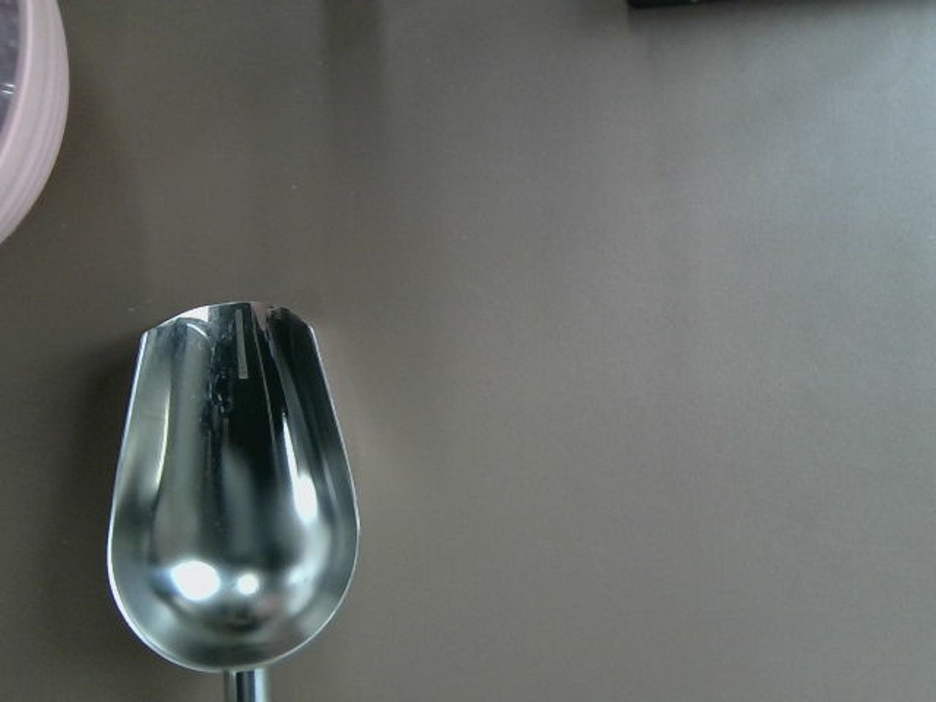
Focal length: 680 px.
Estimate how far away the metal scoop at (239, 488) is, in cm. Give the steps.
Physical span ~ 15.1 cm
Endpoints: (216, 669), (264, 305)
Apparent span = sqrt((264 - 216)**2 + (669 - 305)**2) = 367 px
Distance from the camera = focal length * physical span / apparent span = 680 * 15.1 / 367 = 28.0 cm
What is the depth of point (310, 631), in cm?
28.4
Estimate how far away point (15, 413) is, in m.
0.292
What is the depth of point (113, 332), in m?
0.295
